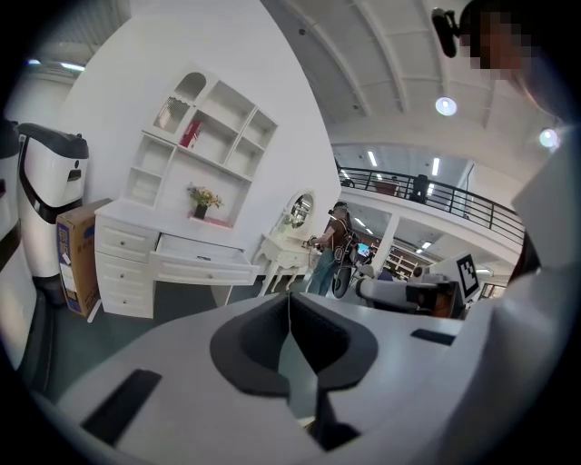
is the point at <273, 179> more distant from the lens than the point at <211, 281>
True or false?
Answer:
true
closest to cam between the open drawer near <204, 266> and the point at <311, 218>?
Answer:
the open drawer near <204, 266>
What depth does the camera see the point at <359, 185> at?
Answer:
about 459cm
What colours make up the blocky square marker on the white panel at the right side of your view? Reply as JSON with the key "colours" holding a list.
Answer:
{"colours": ["black", "white"]}
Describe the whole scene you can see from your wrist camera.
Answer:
My dark gripper jaws are in front of a pale surface in a large, bright indoor space with a high white ceiling. Behind them is white furniture against a white wall, including a desk with drawers and shelves, and a vase of flowers. Farther back, a person stands near some equipment below a railed upper level.
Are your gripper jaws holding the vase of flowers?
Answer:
No, they aren't.
What's the distance from my viewpoint to the point at <370, 201>?
Answer:
about 402cm
